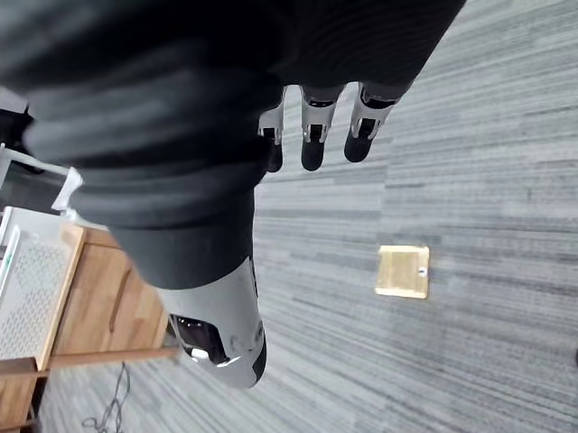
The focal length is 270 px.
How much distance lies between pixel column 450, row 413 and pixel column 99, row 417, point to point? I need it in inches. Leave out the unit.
60.8
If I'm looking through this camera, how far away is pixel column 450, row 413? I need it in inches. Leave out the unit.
20.3
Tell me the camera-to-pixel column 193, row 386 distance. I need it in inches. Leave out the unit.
37.7
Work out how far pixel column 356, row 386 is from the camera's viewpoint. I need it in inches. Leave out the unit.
25.0
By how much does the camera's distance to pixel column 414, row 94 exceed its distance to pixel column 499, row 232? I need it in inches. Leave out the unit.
7.6
